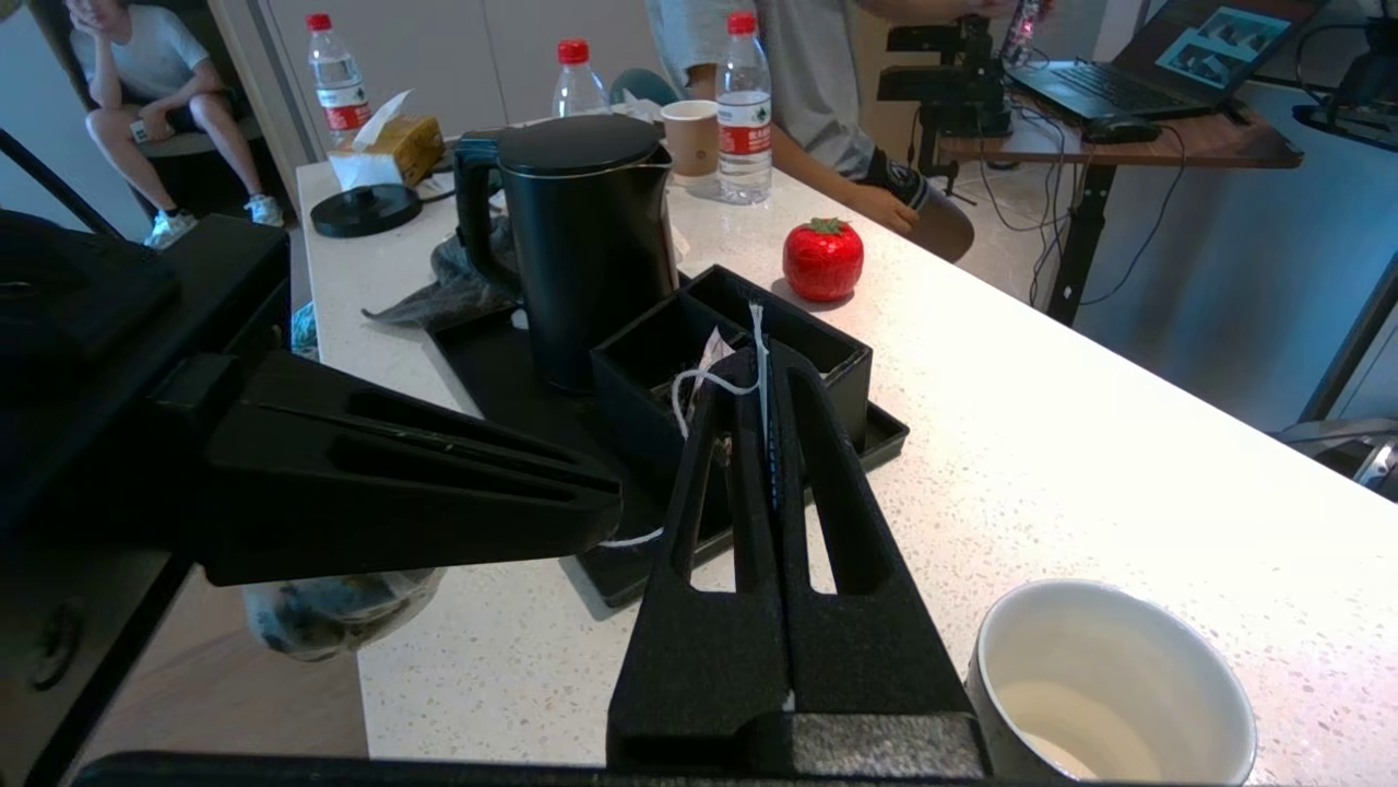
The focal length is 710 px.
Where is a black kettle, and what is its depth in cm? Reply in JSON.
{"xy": [584, 241], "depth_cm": 49.3}
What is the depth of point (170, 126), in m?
2.83
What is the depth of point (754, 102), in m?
0.79
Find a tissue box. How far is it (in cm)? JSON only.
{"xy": [388, 154], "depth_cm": 92.1}
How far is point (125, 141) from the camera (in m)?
2.74
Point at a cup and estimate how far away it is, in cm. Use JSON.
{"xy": [1109, 679], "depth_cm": 29.7}
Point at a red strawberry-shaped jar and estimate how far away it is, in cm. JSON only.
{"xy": [822, 259], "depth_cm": 63.4}
